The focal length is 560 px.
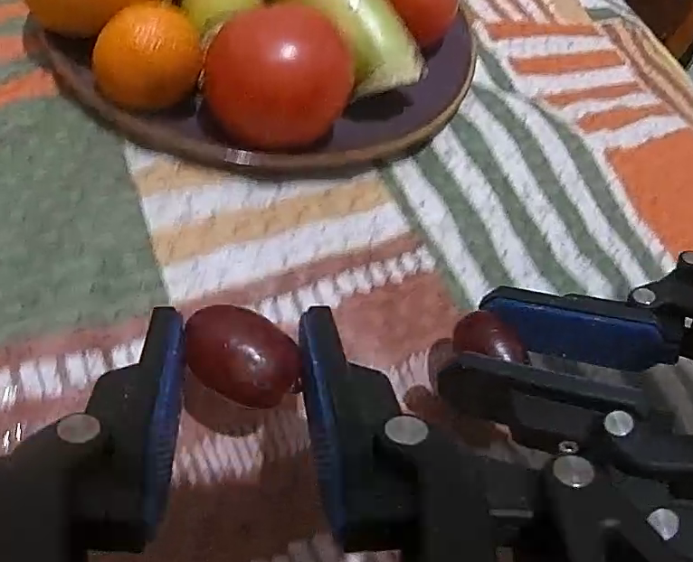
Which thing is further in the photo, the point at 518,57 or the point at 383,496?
the point at 518,57

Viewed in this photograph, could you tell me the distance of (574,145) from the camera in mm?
227

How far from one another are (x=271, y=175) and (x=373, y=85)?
1.94 inches

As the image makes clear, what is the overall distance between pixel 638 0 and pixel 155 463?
2195 millimetres

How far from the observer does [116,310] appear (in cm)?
14.8

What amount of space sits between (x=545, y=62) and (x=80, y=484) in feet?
0.94

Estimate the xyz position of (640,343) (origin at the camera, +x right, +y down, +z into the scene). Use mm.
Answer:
(79, 20, 135)

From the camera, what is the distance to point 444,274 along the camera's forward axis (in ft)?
0.61

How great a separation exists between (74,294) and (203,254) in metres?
0.04

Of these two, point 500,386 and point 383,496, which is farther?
point 500,386

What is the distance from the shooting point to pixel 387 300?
17.4 cm

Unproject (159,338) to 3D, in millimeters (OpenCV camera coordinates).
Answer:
(-36, 12, 105)

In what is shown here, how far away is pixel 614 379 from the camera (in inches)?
6.90

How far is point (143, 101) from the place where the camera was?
6.45 inches

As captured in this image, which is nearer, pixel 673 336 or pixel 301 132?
pixel 673 336

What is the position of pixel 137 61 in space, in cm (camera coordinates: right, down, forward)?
(-6.4, -6.7, 15.3)

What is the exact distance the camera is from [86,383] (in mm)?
136

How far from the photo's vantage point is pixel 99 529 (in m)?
0.07

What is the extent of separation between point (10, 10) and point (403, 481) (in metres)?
0.23

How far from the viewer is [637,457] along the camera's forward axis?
0.10 meters

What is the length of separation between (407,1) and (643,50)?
0.763ft

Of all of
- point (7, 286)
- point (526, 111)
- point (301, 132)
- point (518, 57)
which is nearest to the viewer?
point (7, 286)

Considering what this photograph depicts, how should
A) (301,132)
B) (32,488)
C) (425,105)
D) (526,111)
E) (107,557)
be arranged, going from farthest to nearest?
(526,111)
(425,105)
(301,132)
(107,557)
(32,488)
